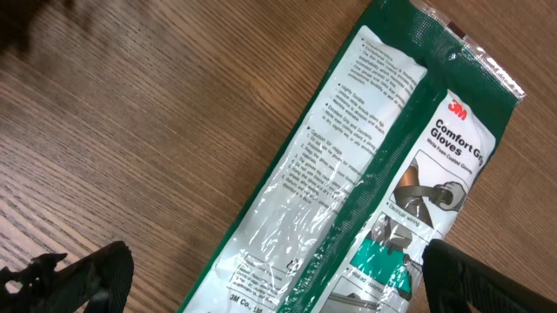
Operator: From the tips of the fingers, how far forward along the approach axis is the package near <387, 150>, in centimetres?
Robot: 9.2 centimetres.
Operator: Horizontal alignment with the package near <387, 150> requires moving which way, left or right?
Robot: Right.
